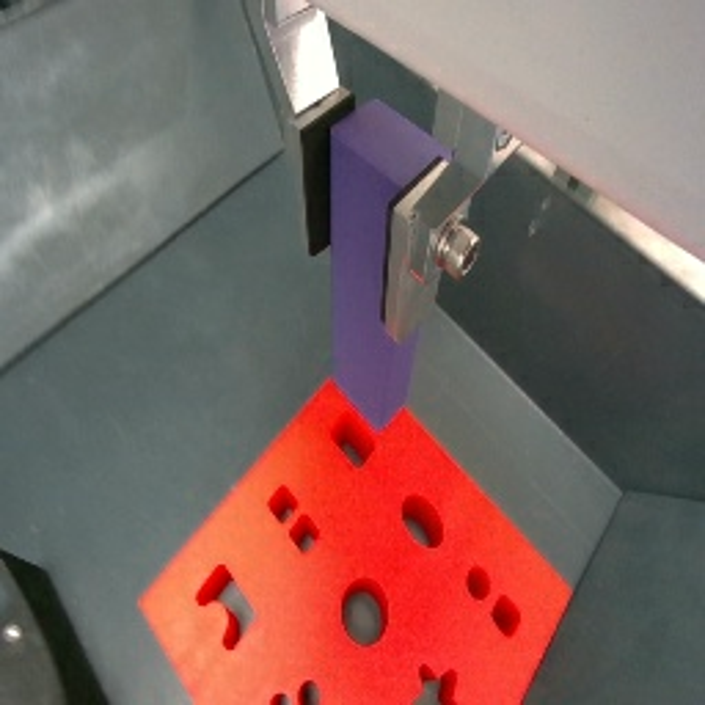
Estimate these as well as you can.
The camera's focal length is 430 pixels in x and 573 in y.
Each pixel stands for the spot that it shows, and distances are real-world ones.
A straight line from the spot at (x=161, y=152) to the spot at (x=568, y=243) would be 17.2 in long.
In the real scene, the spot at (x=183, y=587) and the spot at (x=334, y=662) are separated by 4.7 in, point to point.
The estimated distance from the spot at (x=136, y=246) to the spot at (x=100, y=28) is 6.9 in.
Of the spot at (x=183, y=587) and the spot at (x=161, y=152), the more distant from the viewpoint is the spot at (x=161, y=152).
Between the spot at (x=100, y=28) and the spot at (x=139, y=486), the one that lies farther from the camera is the spot at (x=100, y=28).
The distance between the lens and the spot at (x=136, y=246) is 19.2 in.
